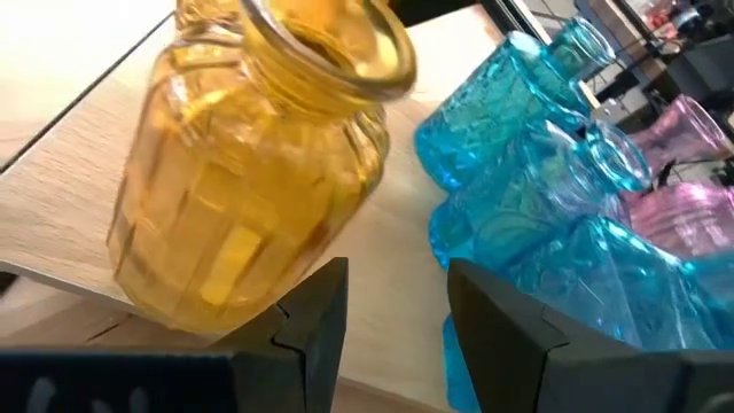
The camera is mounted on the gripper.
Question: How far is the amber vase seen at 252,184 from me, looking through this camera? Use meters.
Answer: 0.089 m, roughly.

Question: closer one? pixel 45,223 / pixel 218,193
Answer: Pretty sure it's pixel 218,193.

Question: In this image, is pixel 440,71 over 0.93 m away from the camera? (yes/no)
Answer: no

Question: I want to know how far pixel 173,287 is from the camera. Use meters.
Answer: The camera is 0.114 m from pixel 173,287.

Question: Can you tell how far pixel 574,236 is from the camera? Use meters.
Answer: Somewhere near 0.128 m.

